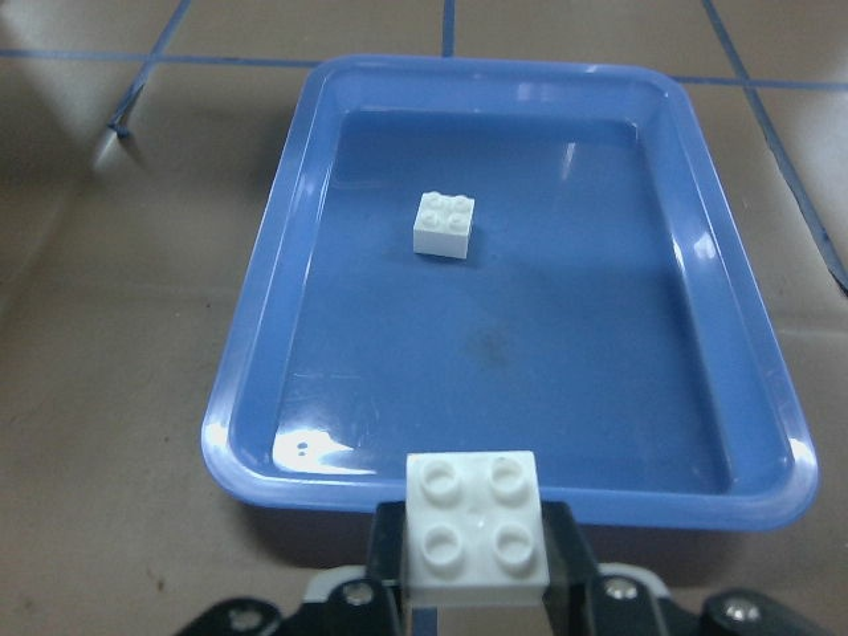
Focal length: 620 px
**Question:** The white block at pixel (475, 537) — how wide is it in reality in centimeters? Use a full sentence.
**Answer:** A grasp on the white block at pixel (475, 537) requires a jaw opening of about 3.0 centimeters.

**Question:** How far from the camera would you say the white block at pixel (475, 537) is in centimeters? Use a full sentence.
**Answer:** The white block at pixel (475, 537) appears at a camera distance of 14.0 centimeters.

